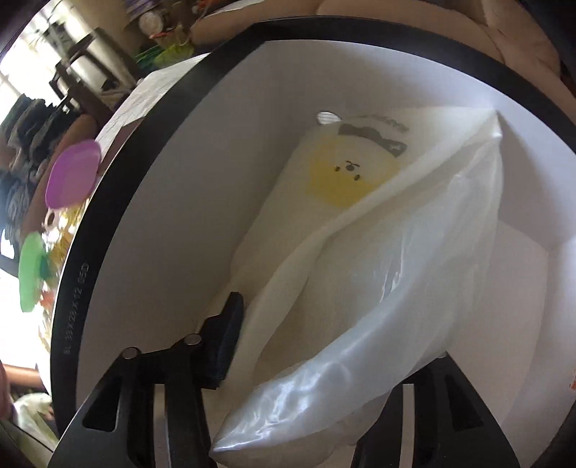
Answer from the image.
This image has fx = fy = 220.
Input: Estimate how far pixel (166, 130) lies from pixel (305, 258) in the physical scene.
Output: I'd say 10.0 cm.
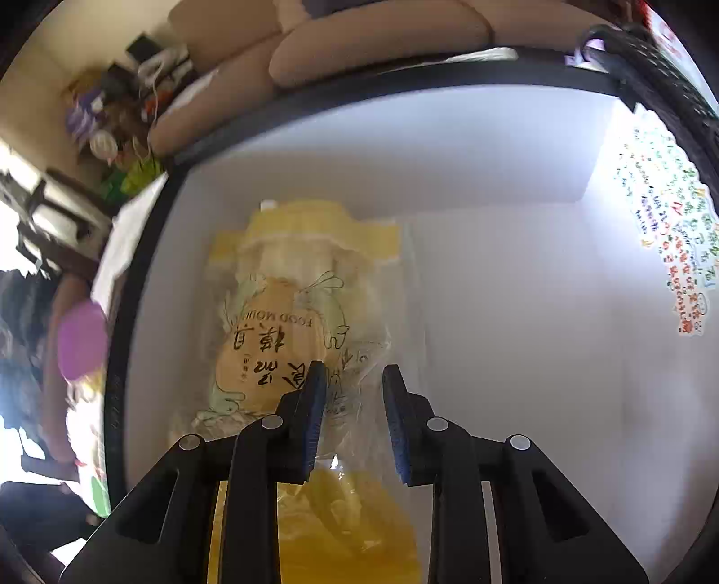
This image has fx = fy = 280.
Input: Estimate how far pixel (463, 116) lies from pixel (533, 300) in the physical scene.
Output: I'd say 11.7 cm.
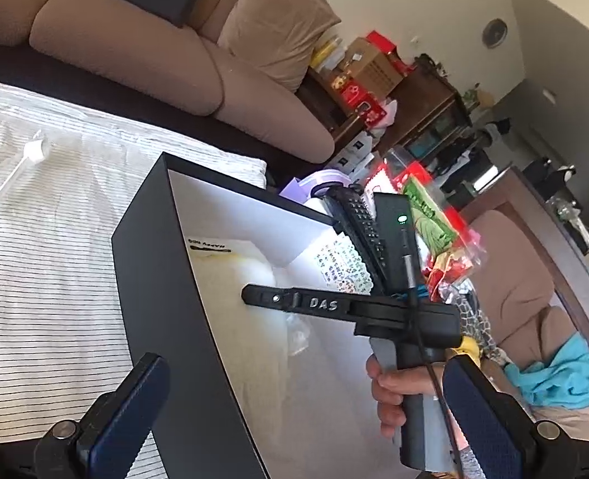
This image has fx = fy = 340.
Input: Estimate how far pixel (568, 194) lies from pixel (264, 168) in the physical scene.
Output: I'd say 542.7 cm.
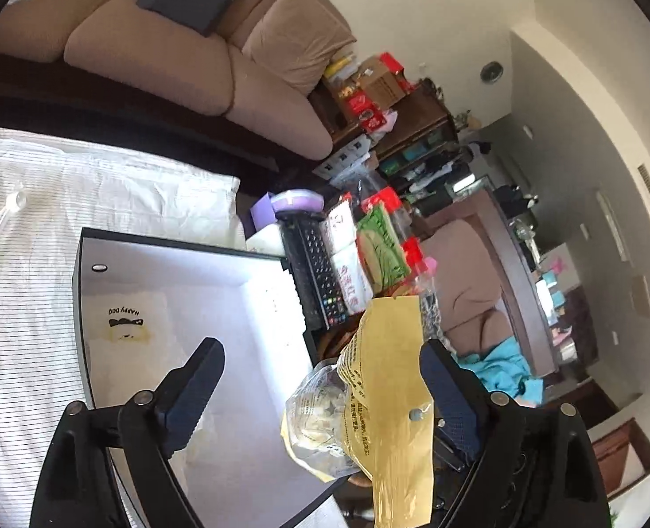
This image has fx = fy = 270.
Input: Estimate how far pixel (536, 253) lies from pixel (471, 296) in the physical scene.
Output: I'd say 74.9 cm.
